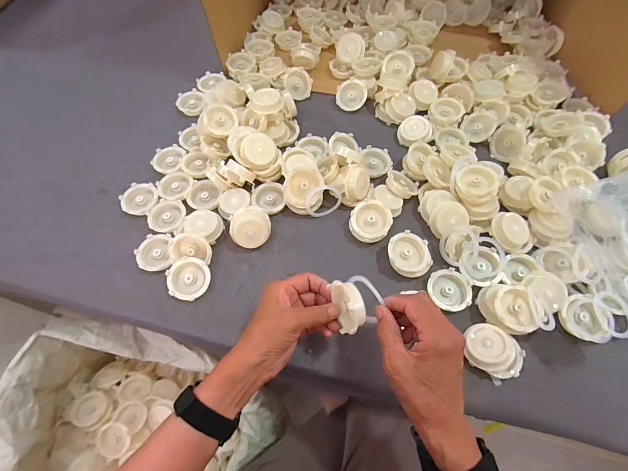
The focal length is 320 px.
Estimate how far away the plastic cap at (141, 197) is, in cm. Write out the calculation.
Edge pixels: (118, 197), (159, 197)
Actual size ~ 6.6 cm
Size in pixels = 159 - 118 = 41 px
Depth = focal length * actual size / size in pixels = 320 * 6.6 / 41 = 51.5 cm
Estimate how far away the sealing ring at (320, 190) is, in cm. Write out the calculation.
Edge pixels: (304, 201), (341, 201)
Actual size ~ 5.8 cm
Size in pixels = 341 - 304 = 37 px
Depth = focal length * actual size / size in pixels = 320 * 5.8 / 37 = 50.2 cm
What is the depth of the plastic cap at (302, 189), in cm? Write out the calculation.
Edge pixels: (304, 166), (304, 215)
Actual size ~ 7.4 cm
Size in pixels = 215 - 166 = 49 px
Depth = focal length * actual size / size in pixels = 320 * 7.4 / 49 = 48.3 cm
